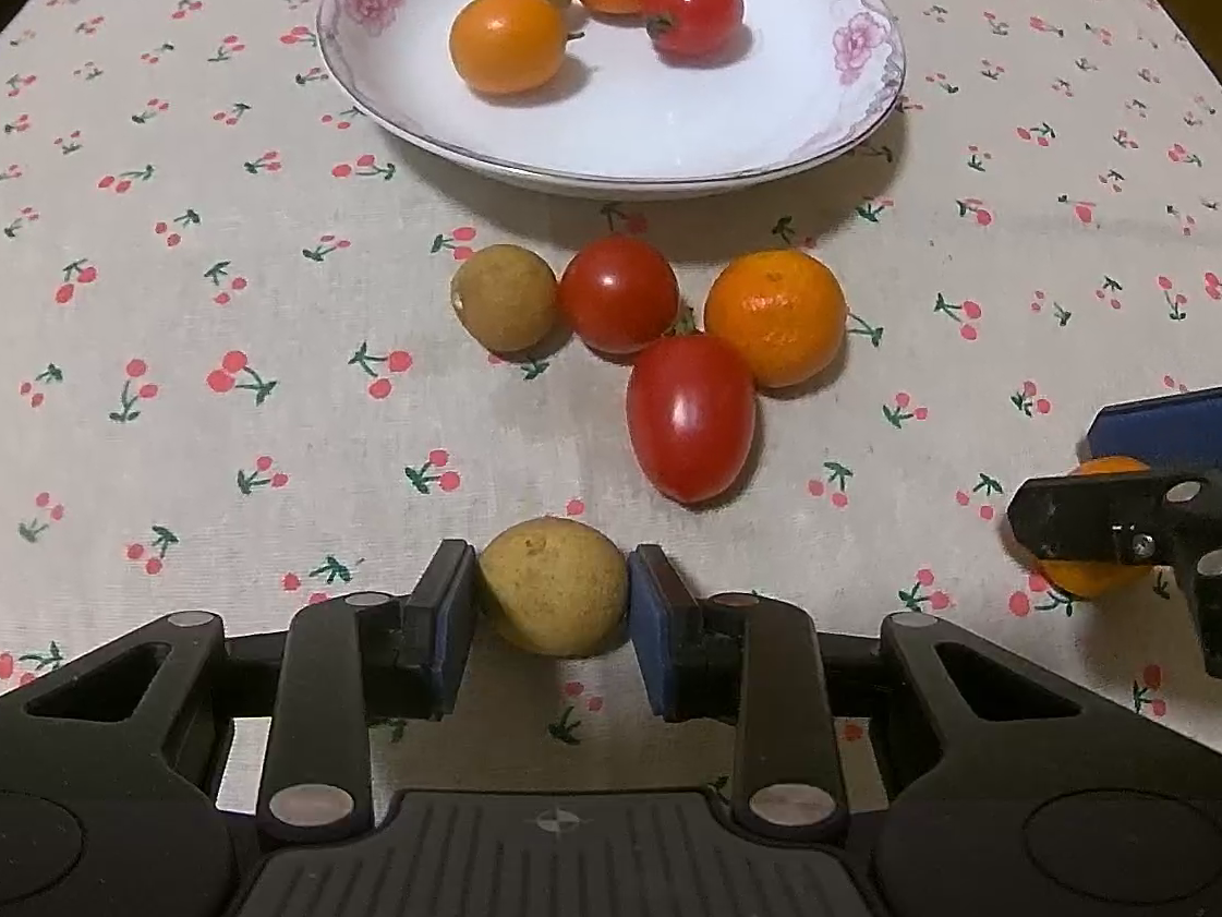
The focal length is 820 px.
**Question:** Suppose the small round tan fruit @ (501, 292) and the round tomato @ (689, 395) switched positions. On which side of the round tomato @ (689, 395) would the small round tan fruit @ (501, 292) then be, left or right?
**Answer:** Right

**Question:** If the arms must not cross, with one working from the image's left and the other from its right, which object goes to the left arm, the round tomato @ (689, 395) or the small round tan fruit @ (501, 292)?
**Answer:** The small round tan fruit

